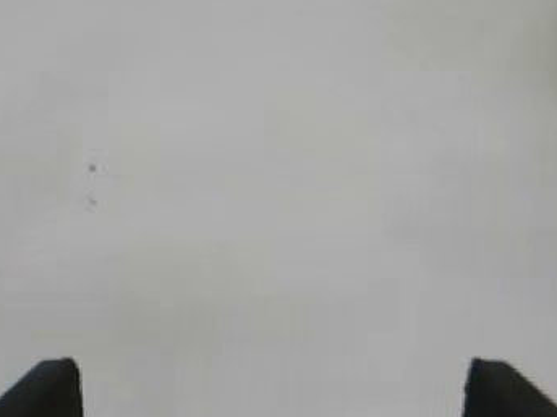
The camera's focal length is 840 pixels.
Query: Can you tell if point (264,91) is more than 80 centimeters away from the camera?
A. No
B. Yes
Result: A.
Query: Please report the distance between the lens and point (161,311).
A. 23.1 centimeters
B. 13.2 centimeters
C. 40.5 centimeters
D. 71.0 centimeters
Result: C.
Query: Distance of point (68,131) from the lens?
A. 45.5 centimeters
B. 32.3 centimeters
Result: A.
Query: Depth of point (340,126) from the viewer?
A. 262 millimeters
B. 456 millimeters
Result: B.
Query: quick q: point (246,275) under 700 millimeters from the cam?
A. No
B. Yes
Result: B.
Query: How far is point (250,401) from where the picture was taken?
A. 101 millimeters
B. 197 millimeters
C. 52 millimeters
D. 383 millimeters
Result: D.
